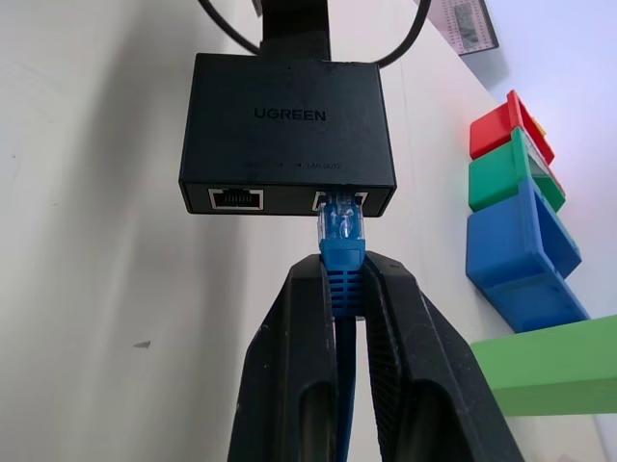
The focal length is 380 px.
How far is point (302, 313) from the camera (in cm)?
6.9
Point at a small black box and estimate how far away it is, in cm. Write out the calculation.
Position in the image: (281, 134)
Edges: (185, 133), (387, 137)
Size in pixels = sqrt((387 - 185)^2 + (137 - 133)^2) = 202 px
Physical size ≈ 6.0 cm
Distance = focal length * physical size / size in pixels = 380 * 6.0 / 202 = 11.3 cm
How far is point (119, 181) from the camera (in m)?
0.193
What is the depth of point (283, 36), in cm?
15.4
